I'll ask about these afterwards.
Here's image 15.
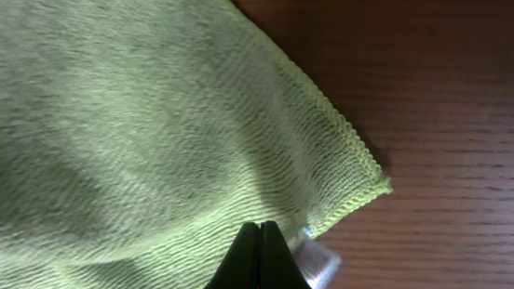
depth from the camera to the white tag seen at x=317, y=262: 0.13 m
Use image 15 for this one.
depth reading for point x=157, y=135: 0.10 m
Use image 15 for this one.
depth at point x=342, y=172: 0.11 m
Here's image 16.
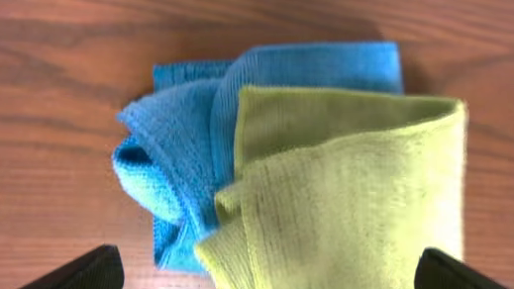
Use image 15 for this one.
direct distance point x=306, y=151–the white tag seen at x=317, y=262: 0.05 m
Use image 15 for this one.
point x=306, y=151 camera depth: 0.11 m
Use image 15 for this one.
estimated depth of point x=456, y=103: 0.10 m
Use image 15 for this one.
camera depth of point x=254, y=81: 0.10 m
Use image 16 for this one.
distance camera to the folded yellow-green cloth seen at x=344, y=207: 0.15 m
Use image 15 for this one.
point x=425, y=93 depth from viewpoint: 0.10 m
